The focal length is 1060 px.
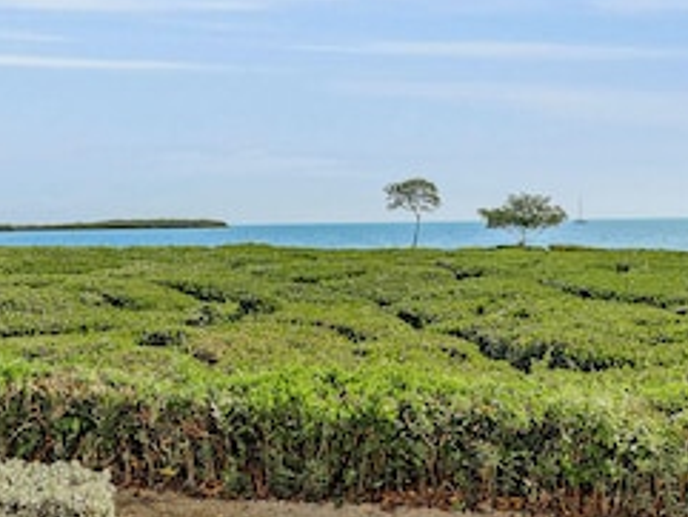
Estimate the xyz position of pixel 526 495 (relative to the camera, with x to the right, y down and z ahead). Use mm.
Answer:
(1408, 1879, 8864)

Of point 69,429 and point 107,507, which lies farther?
point 69,429

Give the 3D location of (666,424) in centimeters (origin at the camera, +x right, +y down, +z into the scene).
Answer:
(245, 128, 880)

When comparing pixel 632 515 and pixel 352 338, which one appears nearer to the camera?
pixel 632 515

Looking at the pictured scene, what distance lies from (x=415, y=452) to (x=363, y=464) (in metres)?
0.44

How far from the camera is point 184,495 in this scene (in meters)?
9.16

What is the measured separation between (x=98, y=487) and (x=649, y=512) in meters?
4.71

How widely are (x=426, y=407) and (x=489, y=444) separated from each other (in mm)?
558

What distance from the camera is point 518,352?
13.9 metres

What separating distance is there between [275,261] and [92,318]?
12113 millimetres

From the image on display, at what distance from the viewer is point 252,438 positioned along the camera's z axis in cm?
911

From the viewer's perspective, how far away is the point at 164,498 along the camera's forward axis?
358 inches

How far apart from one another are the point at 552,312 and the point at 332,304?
3755mm

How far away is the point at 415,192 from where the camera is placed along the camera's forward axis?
239 feet

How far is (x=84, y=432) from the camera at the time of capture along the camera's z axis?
9.29m

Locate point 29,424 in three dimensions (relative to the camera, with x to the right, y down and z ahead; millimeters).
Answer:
(-2832, 1502, 9337)

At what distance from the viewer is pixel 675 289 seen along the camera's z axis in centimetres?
1995

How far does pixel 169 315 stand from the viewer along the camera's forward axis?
15.9 meters

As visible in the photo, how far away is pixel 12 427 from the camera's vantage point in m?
9.41

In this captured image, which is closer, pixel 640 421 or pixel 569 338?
pixel 640 421

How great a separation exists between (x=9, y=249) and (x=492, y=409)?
2380cm

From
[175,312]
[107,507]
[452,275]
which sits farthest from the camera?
[452,275]

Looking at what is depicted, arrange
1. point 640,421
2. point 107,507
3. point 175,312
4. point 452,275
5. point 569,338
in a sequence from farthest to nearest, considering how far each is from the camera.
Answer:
1. point 452,275
2. point 175,312
3. point 569,338
4. point 640,421
5. point 107,507
